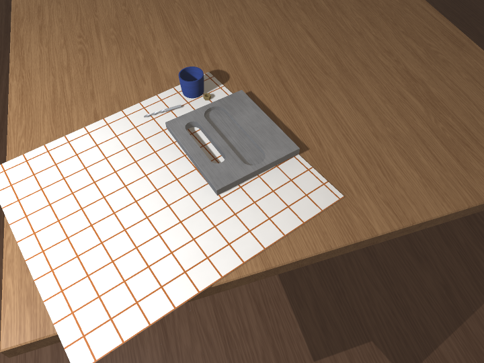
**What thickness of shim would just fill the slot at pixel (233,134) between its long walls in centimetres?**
4

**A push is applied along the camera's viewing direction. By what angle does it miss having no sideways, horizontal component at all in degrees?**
38

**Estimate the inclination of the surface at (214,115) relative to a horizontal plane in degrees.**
0

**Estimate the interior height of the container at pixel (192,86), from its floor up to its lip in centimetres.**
3

